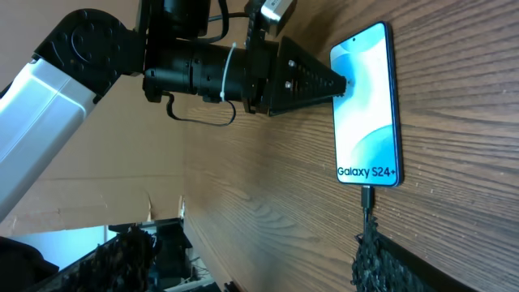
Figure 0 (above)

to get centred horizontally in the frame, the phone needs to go left.
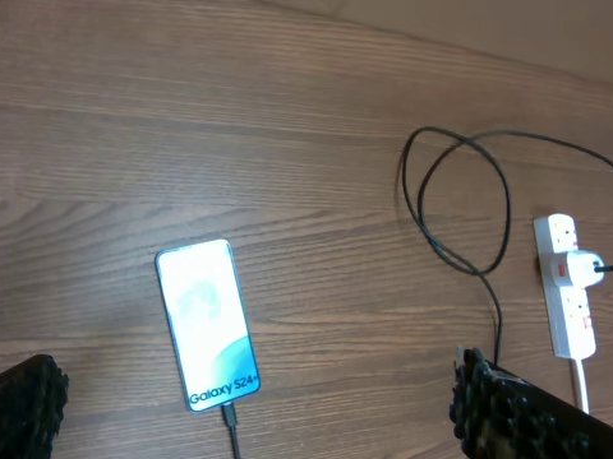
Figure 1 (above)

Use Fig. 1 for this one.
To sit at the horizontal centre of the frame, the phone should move right.
